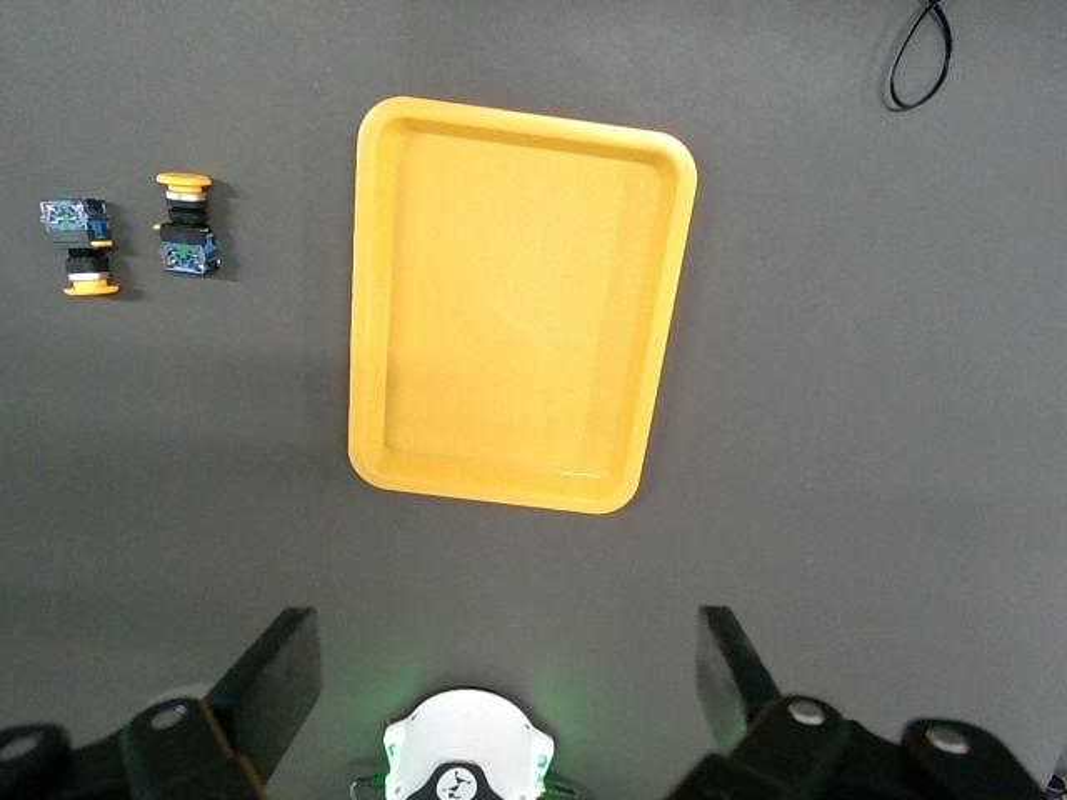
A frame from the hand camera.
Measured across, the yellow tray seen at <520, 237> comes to 26.4 cm.
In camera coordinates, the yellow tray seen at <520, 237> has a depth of 54.3 cm.
